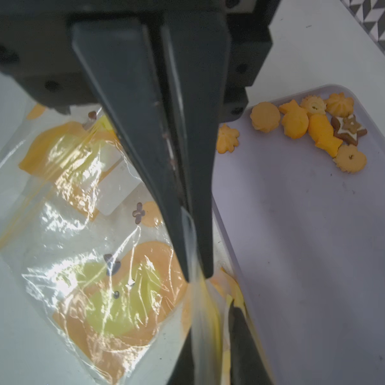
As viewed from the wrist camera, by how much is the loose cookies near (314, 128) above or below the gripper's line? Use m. 0.030 meters up
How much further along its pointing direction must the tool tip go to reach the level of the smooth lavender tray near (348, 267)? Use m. 0.138 meters
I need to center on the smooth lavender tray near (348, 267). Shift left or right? right
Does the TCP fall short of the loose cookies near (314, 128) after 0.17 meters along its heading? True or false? true
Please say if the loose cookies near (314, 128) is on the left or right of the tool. right
